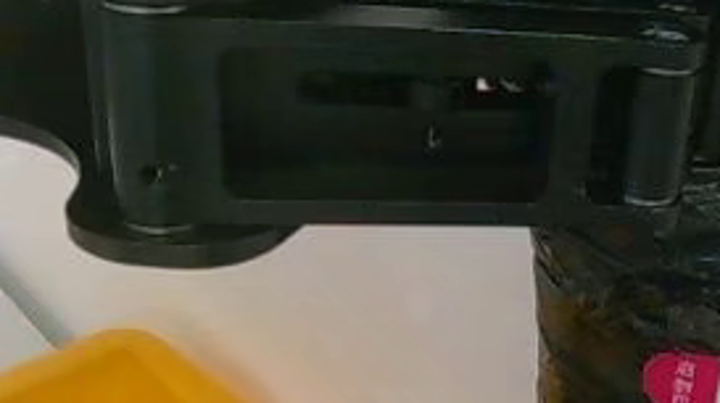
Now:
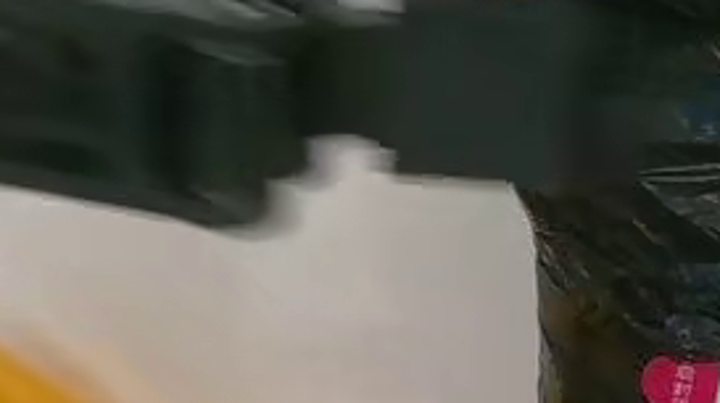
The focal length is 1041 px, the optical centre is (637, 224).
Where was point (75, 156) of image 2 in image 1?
moved
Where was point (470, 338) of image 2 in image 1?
hidden
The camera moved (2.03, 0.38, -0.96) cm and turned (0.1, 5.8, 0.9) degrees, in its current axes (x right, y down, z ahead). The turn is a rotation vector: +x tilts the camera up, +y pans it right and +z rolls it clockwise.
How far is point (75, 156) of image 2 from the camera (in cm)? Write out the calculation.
Match in image 1: it moved, so can't triangulate
Estimated depth ~ 8.5 cm
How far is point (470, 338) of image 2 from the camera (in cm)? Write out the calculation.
Match in image 1: hidden, so can't triangulate
Estimated depth ~ 26.4 cm
